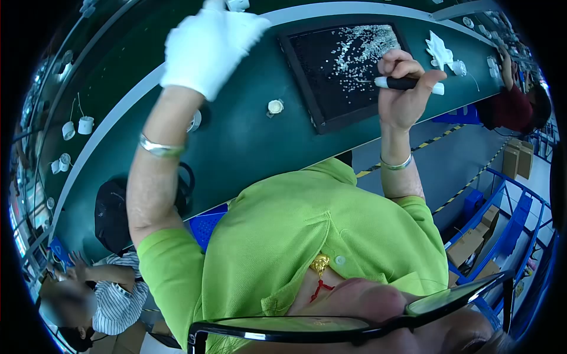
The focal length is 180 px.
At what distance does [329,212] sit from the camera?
0.685 feet

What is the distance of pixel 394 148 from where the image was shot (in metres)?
0.238

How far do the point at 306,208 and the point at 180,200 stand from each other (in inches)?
10.95

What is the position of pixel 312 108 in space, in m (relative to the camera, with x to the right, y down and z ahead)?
(0.045, -0.140, 0.299)

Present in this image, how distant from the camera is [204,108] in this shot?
0.296 meters

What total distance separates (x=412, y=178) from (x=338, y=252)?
20.8cm

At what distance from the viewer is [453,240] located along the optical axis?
1.255 m

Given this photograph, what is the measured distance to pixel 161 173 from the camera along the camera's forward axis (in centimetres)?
17.0

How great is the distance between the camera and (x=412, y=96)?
16.0 cm

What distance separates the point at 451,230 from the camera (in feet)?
6.510

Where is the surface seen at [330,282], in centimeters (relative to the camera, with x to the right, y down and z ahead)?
(4.8, 10.4, 17.6)

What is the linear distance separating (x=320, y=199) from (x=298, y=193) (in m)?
0.031

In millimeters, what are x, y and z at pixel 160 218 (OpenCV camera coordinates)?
(-166, 41, 193)

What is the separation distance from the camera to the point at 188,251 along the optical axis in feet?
0.648

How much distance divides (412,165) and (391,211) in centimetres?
12.3

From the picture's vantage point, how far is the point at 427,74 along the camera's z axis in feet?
0.413
